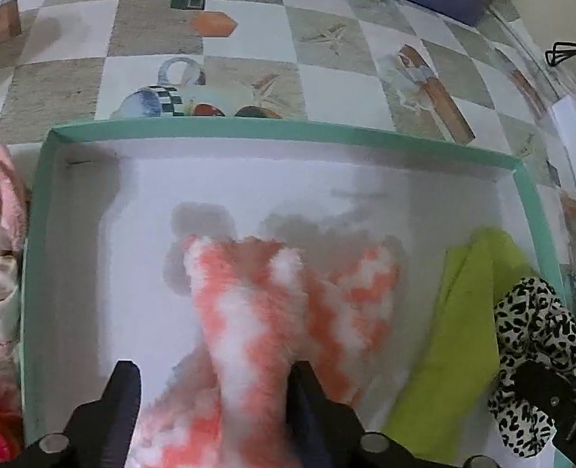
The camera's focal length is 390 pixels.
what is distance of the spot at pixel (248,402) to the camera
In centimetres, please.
9.0
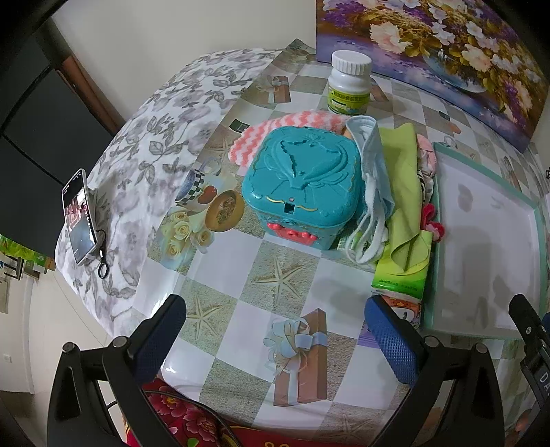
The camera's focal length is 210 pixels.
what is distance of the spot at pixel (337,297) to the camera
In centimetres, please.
18.8
